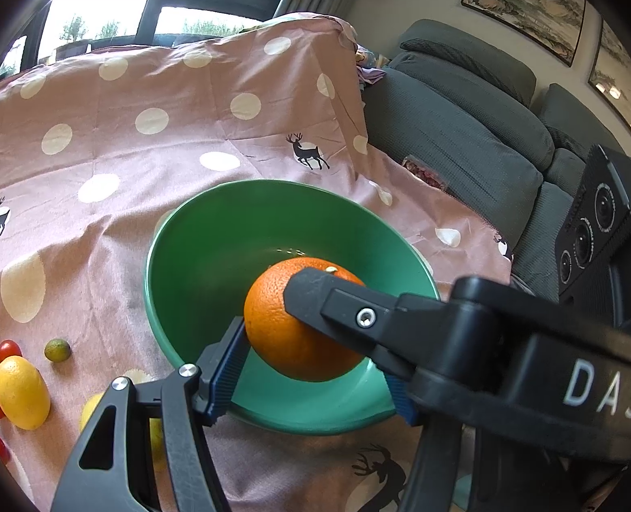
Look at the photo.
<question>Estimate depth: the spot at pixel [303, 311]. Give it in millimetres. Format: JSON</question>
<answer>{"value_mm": 77}</answer>
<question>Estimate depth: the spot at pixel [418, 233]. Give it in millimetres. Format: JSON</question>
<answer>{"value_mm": 435}</answer>
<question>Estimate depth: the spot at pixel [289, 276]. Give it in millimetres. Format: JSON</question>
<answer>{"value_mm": 97}</answer>
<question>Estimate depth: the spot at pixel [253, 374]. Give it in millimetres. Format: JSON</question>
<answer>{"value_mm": 152}</answer>
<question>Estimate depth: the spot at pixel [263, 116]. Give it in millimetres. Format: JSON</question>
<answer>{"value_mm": 446}</answer>
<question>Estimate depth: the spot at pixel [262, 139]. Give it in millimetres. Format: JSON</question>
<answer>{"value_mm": 439}</answer>
